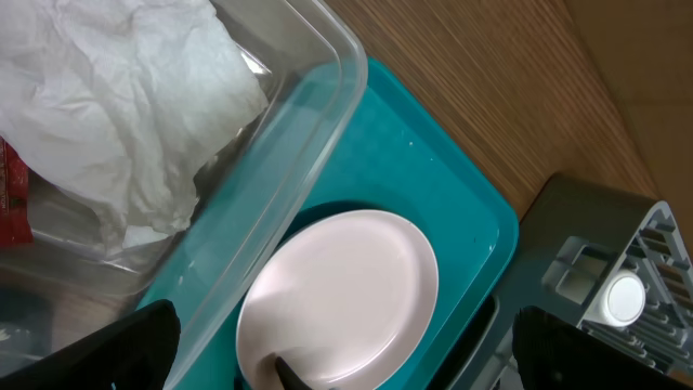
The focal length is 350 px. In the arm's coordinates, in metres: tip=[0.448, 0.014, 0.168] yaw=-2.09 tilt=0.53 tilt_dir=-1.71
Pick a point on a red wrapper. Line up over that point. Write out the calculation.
Red wrapper: at (17, 185)
Spot straight below the gripper: (272, 237)
Offset right in the image ≈ -0.100 m
Offset up in the image ≈ 0.018 m
Image right, in the arm's axes = (cos(yaw), sin(yaw)) = (cos(-2.09), sin(-2.09)) = (-0.496, -0.868)
Image up, in the arm's axes = (-sin(yaw), cos(yaw)) = (0.868, -0.496)
Move = offset right × image right + offset up × image up = -0.100 × (-0.496, -0.868) + 0.018 × (0.868, -0.496) = (0.065, 0.078) m
Goal = tip + move = (0.448, 0.014) + (0.065, 0.078) = (0.513, 0.092) m
Length of the move = √(0.065² + 0.078²) = 0.102 m
Lined up already (within 0.02 m)? 0.102 ≥ 0.02, so no
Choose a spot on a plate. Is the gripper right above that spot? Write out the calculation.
Plate: at (340, 302)
Spot straight below the gripper: (272, 237)
Offset right in the image ≈ 0.086 m
Offset up in the image ≈ -0.113 m
Image right, in the arm's axes = (cos(yaw), sin(yaw)) = (cos(-2.09), sin(-2.09)) = (-0.496, -0.868)
Image up, in the arm's axes = (-sin(yaw), cos(yaw)) = (0.868, -0.496)
Move = offset right × image right + offset up × image up = 0.086 × (-0.496, -0.868) + (-0.113) × (0.868, -0.496) = (-0.141, -0.019) m
Goal = tip + move = (0.448, 0.014) + (-0.141, -0.019) = (0.307, -0.005) m
Length of the move = √((-0.141)² + (-0.019)²) = 0.142 m
Lined up (within 0.02 m)? 0.142 ≥ 0.02, so no
